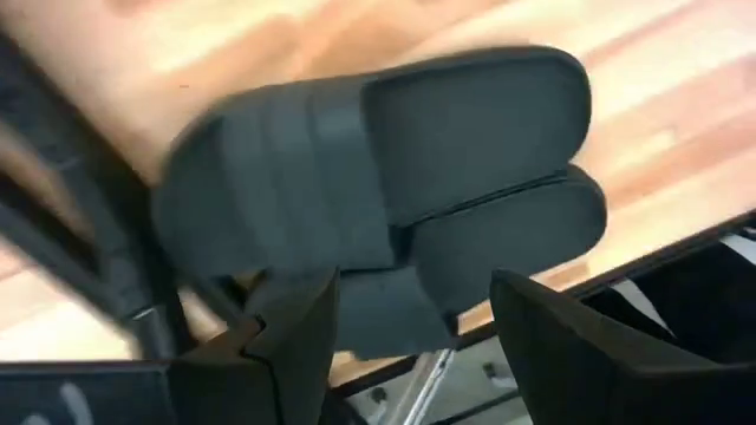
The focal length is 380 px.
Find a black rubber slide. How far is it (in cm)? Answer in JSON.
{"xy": [324, 161], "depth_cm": 19.2}
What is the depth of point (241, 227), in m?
0.212
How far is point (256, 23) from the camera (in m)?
0.198
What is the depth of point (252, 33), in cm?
20.1
